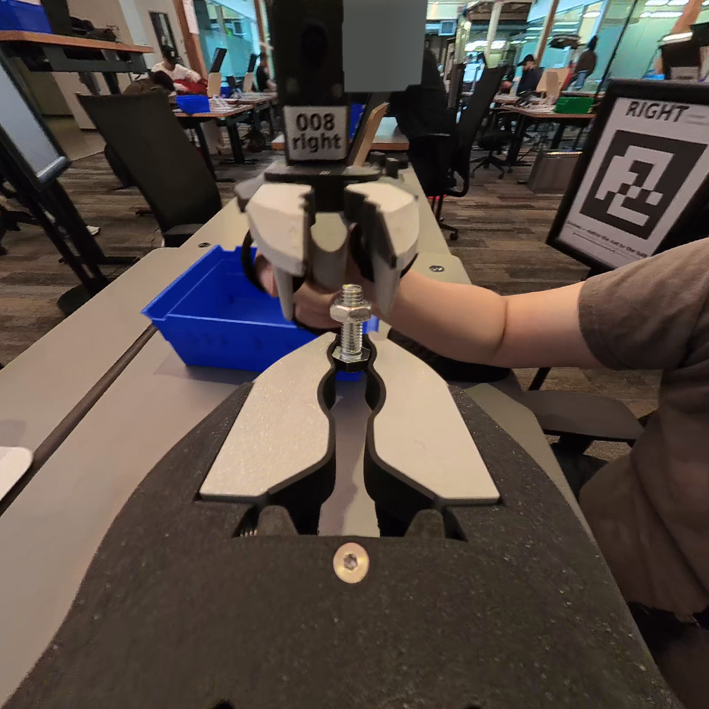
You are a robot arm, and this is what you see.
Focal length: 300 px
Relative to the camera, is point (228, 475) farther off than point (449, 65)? No.
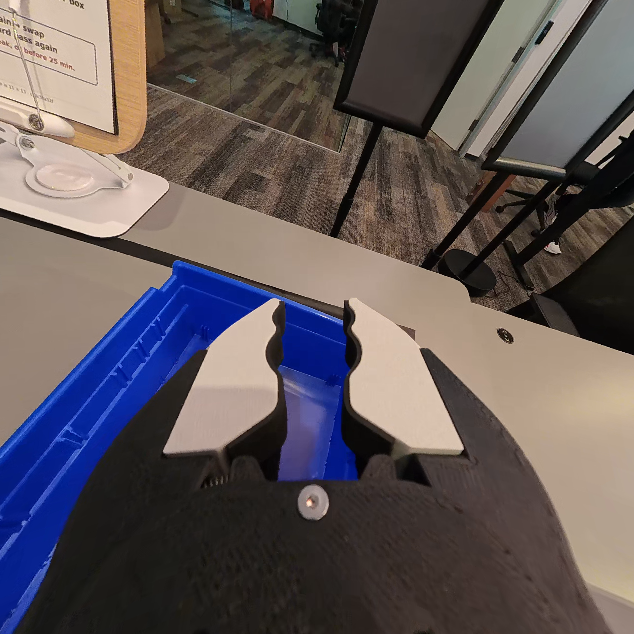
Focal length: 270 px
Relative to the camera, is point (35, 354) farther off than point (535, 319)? No.
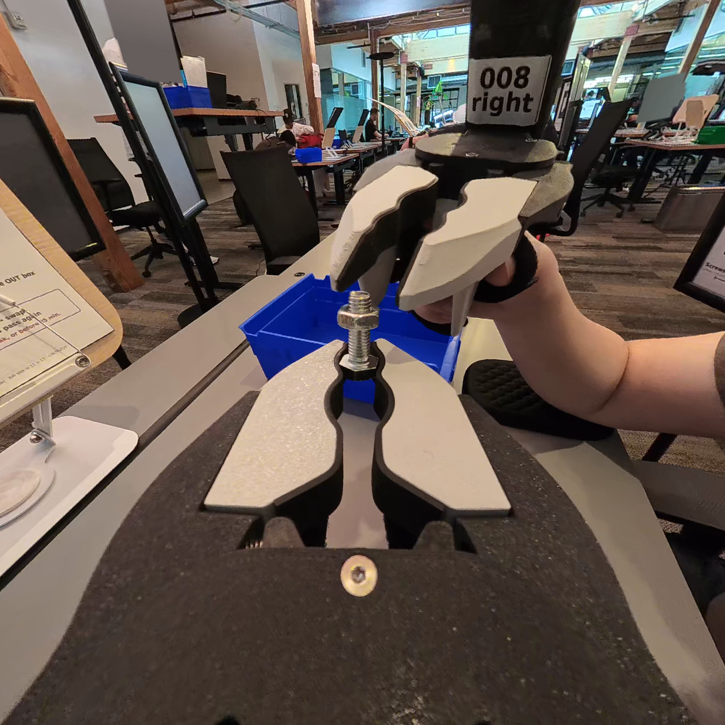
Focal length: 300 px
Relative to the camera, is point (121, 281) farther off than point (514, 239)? Yes.
